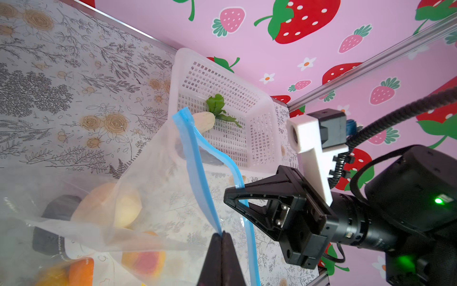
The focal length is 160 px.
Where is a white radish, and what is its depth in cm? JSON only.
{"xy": [203, 118], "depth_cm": 42.4}
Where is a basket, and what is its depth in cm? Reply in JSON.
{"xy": [251, 144], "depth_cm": 56.1}
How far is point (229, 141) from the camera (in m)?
0.526
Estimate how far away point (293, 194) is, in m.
0.171
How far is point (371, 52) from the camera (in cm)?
58.6
